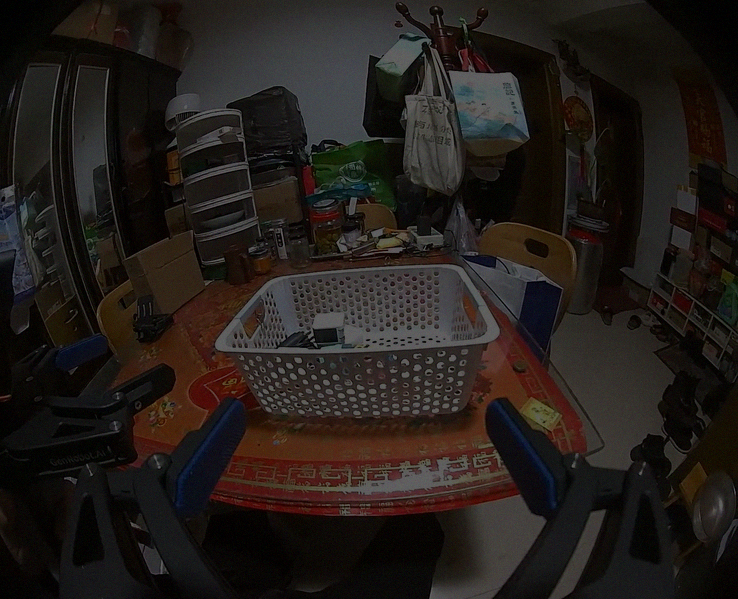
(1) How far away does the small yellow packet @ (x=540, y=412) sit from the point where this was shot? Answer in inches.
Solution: ~11.9 inches
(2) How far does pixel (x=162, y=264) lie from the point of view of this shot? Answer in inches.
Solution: ~25.1 inches
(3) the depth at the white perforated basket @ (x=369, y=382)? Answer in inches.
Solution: ~11.3 inches
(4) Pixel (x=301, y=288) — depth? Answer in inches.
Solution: ~18.1 inches
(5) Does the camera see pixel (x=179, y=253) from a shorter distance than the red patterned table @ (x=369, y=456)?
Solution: nope
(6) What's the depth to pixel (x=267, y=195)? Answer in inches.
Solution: ~47.0 inches
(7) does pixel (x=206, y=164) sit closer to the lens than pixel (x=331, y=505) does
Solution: nope
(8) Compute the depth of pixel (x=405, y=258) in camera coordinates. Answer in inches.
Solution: ~33.3 inches
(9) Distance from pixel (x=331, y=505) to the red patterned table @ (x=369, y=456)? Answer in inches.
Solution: ~2.8 inches
